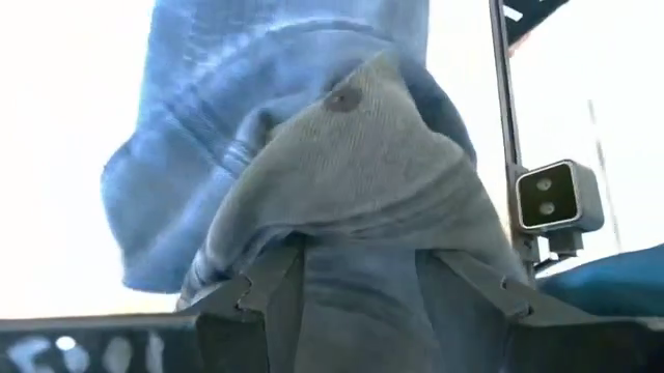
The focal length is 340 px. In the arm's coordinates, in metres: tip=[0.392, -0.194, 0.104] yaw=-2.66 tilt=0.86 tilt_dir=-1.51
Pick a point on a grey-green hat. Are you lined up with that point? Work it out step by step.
Grey-green hat: at (358, 299)
Where the gripper would land, going straight down: (365, 247)
Offset right in the picture ≈ 0.000 m
Offset up in the picture ≈ -0.016 m
Picture right, in the arm's axes = (cos(yaw), sin(yaw)) = (cos(-2.66), sin(-2.66)) = (-0.886, -0.463)
Picture up, in the arm's axes = (-sin(yaw), cos(yaw)) = (0.463, -0.886)
Move = offset right × picture right + offset up × picture up = 0.000 × (-0.886, -0.463) + (-0.016) × (0.463, -0.886) = (-0.007, 0.014) m
Target = tip + move = (0.392, -0.194) + (-0.007, 0.014) = (0.385, -0.180) m
Length of the move = √((-0.007)² + 0.014²) = 0.016 m
Lined up (within 0.02 m)? 0.016 < 0.02, so yes
